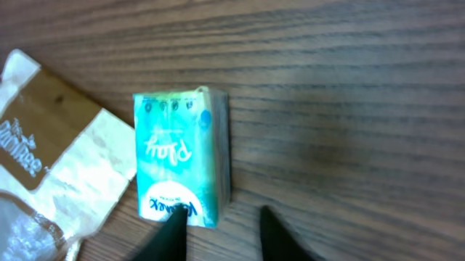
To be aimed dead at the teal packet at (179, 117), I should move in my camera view up.
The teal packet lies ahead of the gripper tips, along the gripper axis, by 0.040 metres.
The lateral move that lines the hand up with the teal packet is 0.026 metres to the left.
